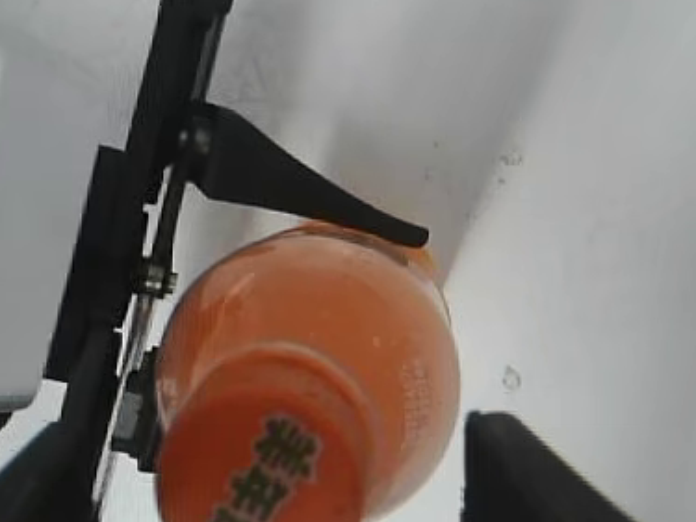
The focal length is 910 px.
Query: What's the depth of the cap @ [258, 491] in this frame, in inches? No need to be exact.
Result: It's roughly 5 inches from the lens.
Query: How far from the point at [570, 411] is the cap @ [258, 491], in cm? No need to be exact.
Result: Somewhere around 25 centimetres.
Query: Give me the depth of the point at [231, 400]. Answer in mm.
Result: Depth: 123 millimetres.
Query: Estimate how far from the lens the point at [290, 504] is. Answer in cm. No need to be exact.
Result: Roughly 12 centimetres.
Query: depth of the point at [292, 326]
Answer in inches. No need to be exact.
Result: Close to 6 inches.
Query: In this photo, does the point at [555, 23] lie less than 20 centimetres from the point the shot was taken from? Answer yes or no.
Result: no
